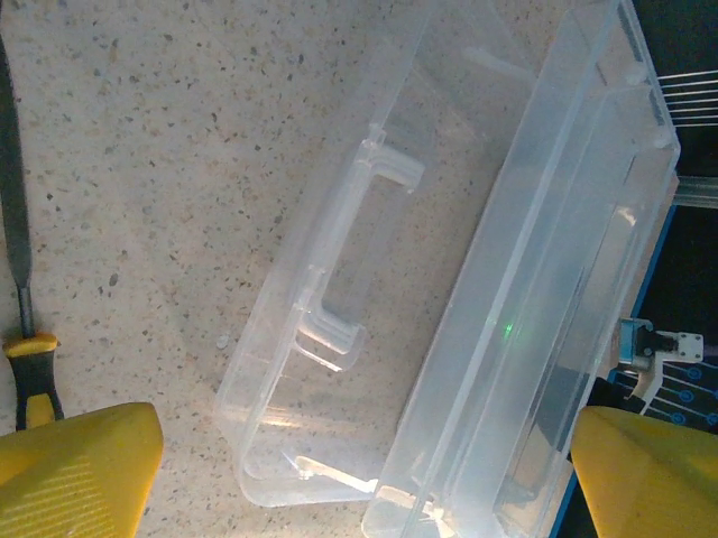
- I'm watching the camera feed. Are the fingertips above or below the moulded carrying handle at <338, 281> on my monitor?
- below
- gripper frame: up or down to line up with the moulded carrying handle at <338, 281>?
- down
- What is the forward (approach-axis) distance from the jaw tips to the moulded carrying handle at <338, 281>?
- 172 mm
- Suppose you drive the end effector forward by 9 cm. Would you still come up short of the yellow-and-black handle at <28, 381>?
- no
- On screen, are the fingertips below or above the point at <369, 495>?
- above
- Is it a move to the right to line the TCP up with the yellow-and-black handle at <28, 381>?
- no
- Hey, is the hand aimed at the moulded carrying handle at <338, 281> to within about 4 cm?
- no
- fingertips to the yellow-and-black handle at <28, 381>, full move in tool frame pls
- 131 mm left, then 42 mm down, then 59 mm forward
